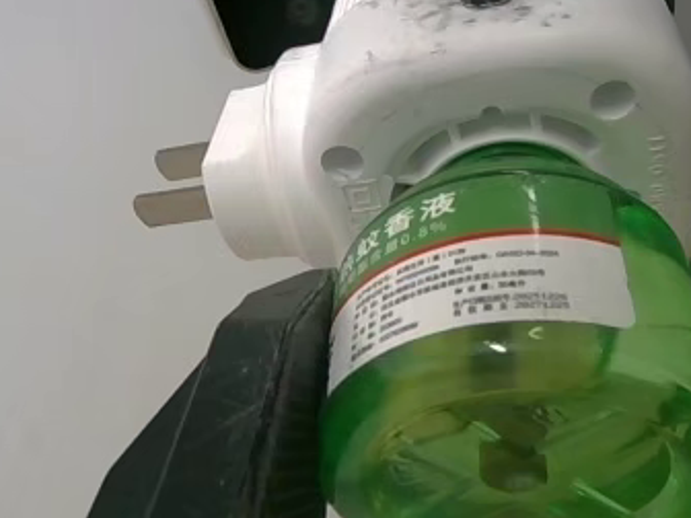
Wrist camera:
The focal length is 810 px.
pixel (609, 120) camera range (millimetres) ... 94
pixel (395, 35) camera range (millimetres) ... 96
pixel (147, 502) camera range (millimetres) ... 65
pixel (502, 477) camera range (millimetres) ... 79
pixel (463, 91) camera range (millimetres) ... 93
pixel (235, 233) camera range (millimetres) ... 118
